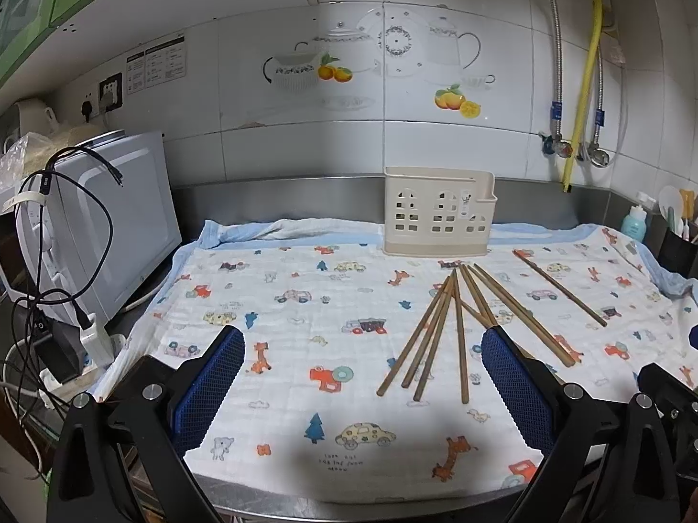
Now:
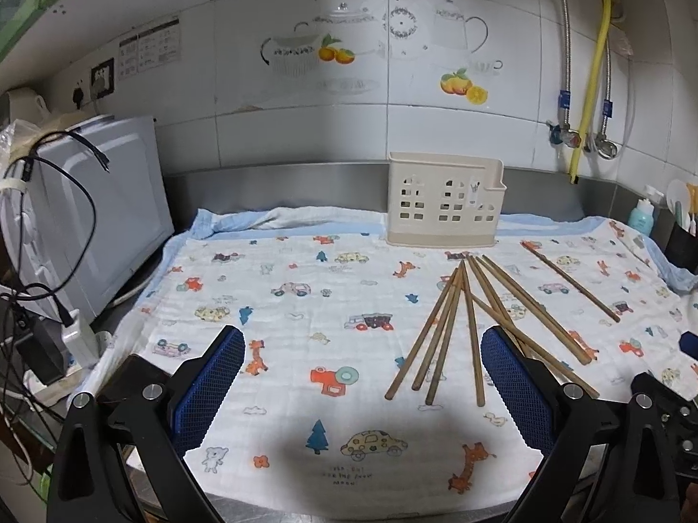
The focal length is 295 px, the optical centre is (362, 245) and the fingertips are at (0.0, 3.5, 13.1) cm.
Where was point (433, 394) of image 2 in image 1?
[421, 391]
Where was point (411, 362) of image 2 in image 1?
[401, 363]
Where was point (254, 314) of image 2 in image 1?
[259, 319]
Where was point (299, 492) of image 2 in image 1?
[297, 477]
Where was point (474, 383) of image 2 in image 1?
[460, 383]
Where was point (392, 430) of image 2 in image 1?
[382, 423]
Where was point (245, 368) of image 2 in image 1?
[250, 367]
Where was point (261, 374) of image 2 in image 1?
[265, 373]
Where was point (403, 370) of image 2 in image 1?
[394, 370]
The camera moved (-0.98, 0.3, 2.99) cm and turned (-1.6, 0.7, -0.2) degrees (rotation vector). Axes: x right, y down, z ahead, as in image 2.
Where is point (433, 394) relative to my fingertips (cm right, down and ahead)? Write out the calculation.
Match in image 1: (421, 391)
Lens distortion: too large to triangulate
Depth: about 23.8 cm
Right of the camera: about 6.4 cm
Down from the camera: about 13.5 cm
Offset = (right, down, depth) - fingertips = (6.4, 13.5, 23.8) - (0.0, 3.5, 13.1) = (6.4, 10.0, 10.7) cm
Is that point where the fingertips would close? no
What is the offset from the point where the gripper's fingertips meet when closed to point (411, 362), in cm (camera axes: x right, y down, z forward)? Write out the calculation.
Match in image 1: (401, 363)
Lens distortion: small
With the camera's turn undone = (401, 363) rotated by (1.6, -0.7, 0.2) degrees = (397, 354)
Disparity in x = 397 - 411 = -14 px
Pixels from centre = 397 - 362 = 35 px
Depth = (focal length * move right - pixels from centre * move ahead) / disparity = (295 * (-0.98) - 35 * 2.99) / (-14) = (-289.1 - 104.65) / (-14) = -393.75 / (-14) = 28.1 cm
Right of the camera: about 4.9 cm
Down from the camera: about 11.9 cm
Offset = (right, down, depth) - fingertips = (4.9, 11.9, 28.1) - (0.0, 3.5, 13.1) = (4.9, 8.4, 15.0) cm
Is that point where the fingertips would close? no
